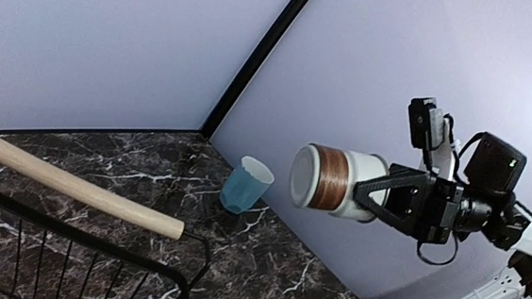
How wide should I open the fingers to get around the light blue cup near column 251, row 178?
The light blue cup near column 251, row 178 has a width of 7.5 cm.

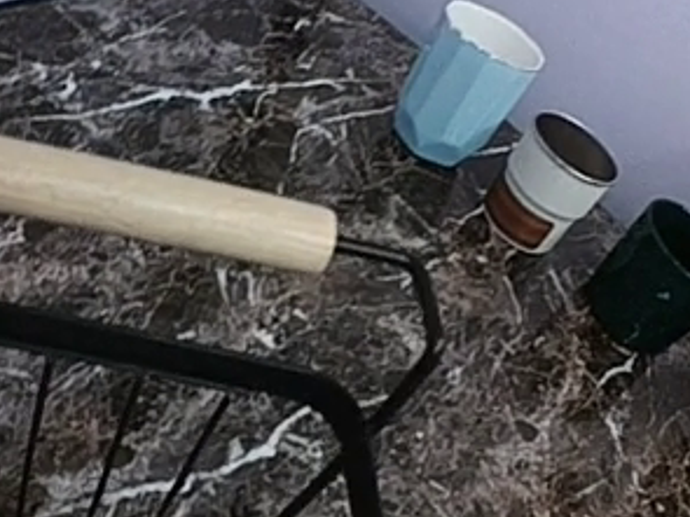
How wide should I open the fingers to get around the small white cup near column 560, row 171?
The small white cup near column 560, row 171 has a width of 7.1 cm.

